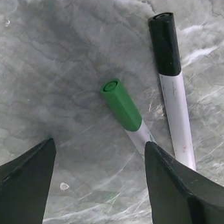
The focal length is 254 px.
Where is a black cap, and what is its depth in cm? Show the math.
Position in the image: (165, 44)
Edges: (159, 14), (170, 75)
Apparent size = √((170 - 159)² + (75 - 14)²) = 62 px
Physical size ≈ 3.1 cm
Depth = focal length · physical size / apparent size = 254 · 3.1 / 62 = 12.7 cm
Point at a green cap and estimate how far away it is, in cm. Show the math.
Position in the image: (121, 105)
Edges: (108, 82), (136, 131)
Apparent size = √((136 - 108)² + (131 - 82)²) = 56 px
Physical size ≈ 3.3 cm
Depth = focal length · physical size / apparent size = 254 · 3.3 / 56 = 15.0 cm
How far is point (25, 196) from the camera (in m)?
0.100
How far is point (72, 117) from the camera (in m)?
0.145
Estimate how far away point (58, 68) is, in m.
0.129
